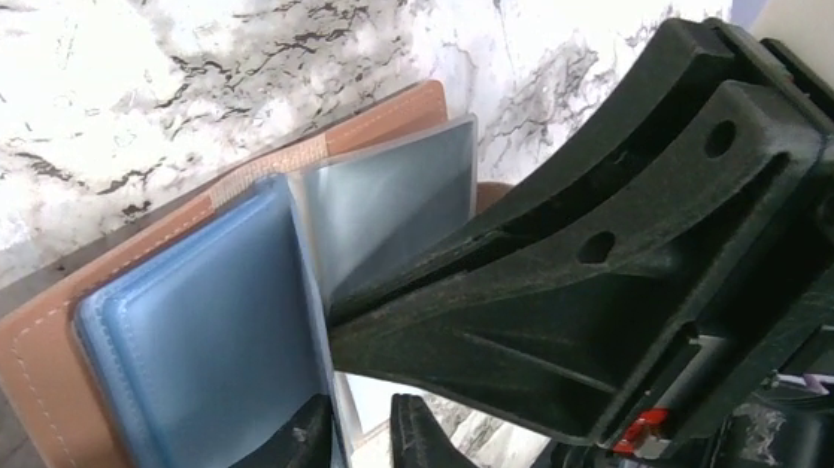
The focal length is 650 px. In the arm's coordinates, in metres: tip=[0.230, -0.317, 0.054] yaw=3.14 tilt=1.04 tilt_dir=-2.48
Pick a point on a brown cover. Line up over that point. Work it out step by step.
Brown cover: at (41, 367)
Where the gripper would land: (278, 380)
Offset right in the image: about -0.057 m
Offset up in the image: about 0.022 m
Image right, in the arm's axes = (cos(yaw), sin(yaw)) = (cos(3.14), sin(3.14)) = (-1.000, 0.002)
Image up, in the arm's axes = (-sin(yaw), cos(yaw)) = (-0.002, -1.000)
Move = offset right * image right + offset up * image up = -0.057 * (-1.000, 0.002) + 0.022 * (-0.002, -1.000) = (0.057, -0.022) m
Target = tip + move = (0.230, -0.317) + (0.057, -0.022) = (0.287, -0.339) m
Distance to move = sqrt(0.057^2 + (-0.022)^2) = 0.061 m
Lined up before the move (within 0.02 m)? 0.061 >= 0.02, so no
